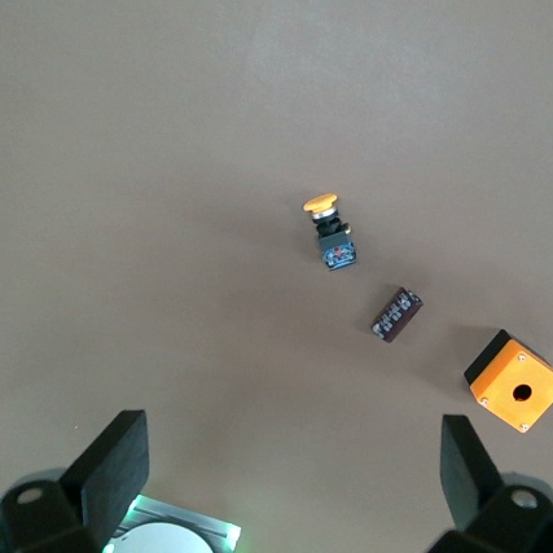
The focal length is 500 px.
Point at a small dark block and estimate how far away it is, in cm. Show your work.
Pixel: (404, 303)
Opposite edges: (378, 336), (413, 293)
Apparent size = √((413 − 378)² + (336 − 293)²) = 55 px
Actual size ≈ 6.5 cm
Distance = focal length × actual size ÷ apparent size = 500 × 6.5 ÷ 55 = 59.1 cm
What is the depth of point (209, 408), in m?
0.634
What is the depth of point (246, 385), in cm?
62.6
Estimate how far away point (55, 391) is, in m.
0.630
